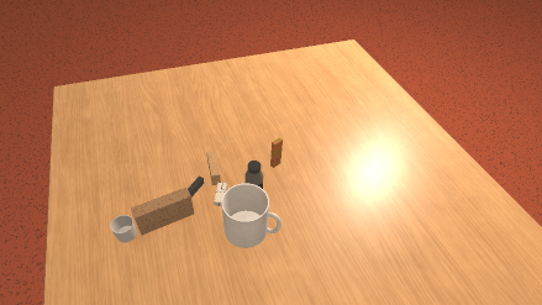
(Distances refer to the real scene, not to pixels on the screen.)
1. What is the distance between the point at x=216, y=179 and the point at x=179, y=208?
13.0 centimeters.
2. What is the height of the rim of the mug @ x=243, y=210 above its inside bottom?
10.0 centimeters.
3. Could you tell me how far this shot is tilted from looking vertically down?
44 degrees.
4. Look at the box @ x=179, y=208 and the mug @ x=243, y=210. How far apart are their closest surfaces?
8.0 centimeters.
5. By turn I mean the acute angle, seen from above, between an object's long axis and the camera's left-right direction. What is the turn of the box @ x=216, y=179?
76 degrees.
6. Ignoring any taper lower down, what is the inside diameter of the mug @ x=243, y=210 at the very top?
9.4 centimeters.
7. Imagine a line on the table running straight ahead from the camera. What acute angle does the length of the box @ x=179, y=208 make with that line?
58 degrees.
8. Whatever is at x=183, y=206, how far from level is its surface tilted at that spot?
89 degrees.
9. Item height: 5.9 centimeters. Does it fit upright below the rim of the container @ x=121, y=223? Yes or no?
No.
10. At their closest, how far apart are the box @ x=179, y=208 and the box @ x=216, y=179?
7.8 centimeters.
